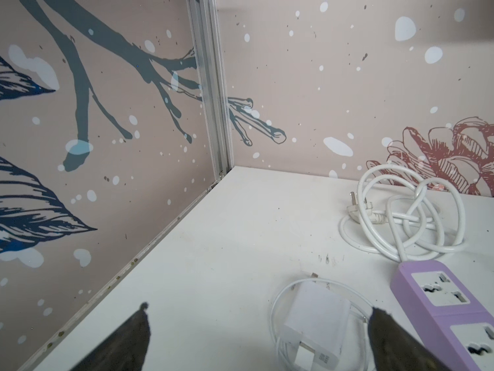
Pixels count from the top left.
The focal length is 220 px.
If someone pokes the left side of the white charger plug located at (x=314, y=327) from the camera's perspective, does it slide farther or closer with respect to the lilac power strip located at (x=474, y=327)?
A) farther
B) closer
Answer:
B
After a left-right flip of the image, is the lilac power strip located at (x=474, y=327) to the right or left of the white charger plug located at (x=314, y=327)?
A) left
B) right
Answer:
A
